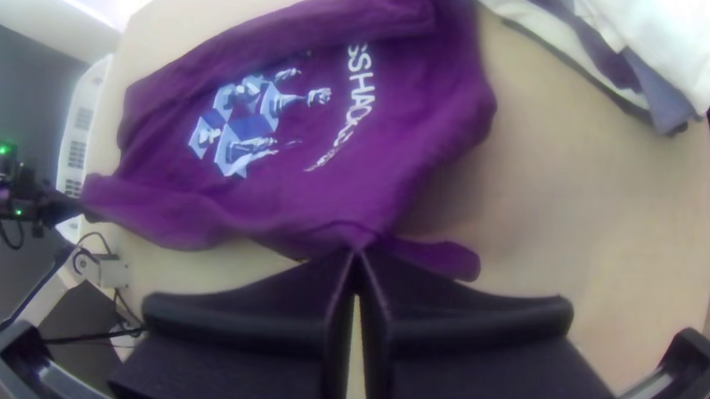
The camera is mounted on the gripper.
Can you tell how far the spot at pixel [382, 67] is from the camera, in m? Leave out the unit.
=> 0.308
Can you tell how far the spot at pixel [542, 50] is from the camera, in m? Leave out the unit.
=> 0.253
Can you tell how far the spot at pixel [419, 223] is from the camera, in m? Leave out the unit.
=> 0.291
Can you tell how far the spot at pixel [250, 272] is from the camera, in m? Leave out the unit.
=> 0.351
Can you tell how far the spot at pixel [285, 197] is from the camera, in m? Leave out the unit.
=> 0.322
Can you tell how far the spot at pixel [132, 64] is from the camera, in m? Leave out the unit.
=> 0.546
